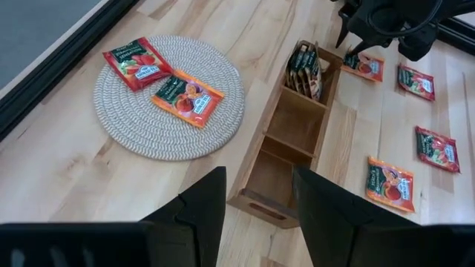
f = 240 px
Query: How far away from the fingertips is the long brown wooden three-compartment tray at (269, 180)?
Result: Around 8.0 inches.
